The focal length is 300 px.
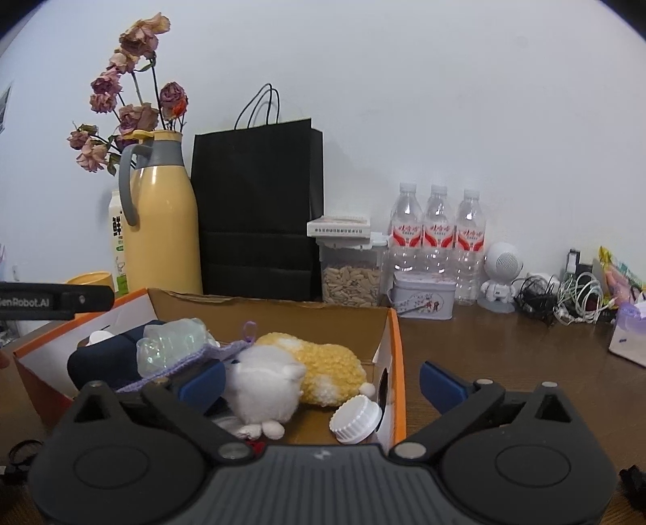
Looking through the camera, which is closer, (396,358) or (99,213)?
(396,358)

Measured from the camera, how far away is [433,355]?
1.194ft

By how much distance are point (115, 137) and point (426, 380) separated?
738mm

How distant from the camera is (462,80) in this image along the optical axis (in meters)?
0.47

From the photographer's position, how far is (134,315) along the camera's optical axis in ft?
1.10

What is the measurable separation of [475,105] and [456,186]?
19.3 centimetres

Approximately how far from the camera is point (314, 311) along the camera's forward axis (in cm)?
32.8

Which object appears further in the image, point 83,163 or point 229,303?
point 83,163

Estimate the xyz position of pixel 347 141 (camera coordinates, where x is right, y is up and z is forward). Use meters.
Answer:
(0.048, 0.304, 0.554)

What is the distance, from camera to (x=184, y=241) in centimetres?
44.6

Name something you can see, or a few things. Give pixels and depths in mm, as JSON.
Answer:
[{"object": "white-and-yellow plush toy", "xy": [335, 370], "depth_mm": 237}, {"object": "white-capped bottle", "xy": [357, 418], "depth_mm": 201}, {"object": "seed jar", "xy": [351, 271], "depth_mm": 491}, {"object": "tin", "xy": [424, 297], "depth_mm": 473}]

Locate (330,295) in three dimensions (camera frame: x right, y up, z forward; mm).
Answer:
(12, -7, 515)

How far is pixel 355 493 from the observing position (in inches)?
1.74

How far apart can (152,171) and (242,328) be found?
0.972 feet

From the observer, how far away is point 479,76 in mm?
454

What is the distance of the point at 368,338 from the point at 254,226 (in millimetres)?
311

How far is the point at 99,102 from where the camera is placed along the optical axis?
0.41m

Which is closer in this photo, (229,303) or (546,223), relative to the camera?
(229,303)
